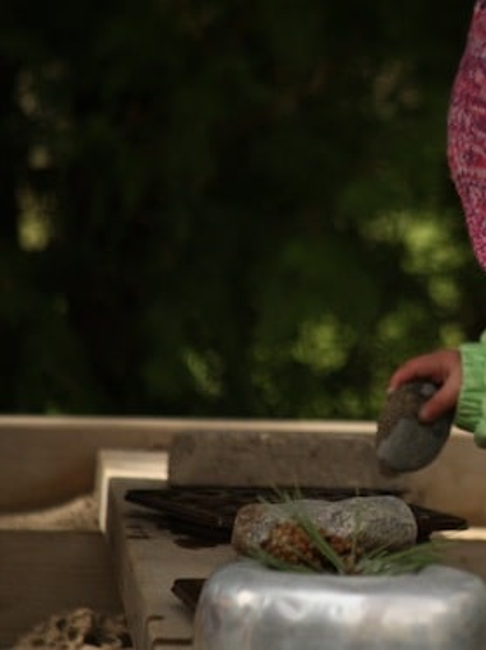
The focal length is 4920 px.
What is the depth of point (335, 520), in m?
2.988
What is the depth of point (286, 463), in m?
3.511
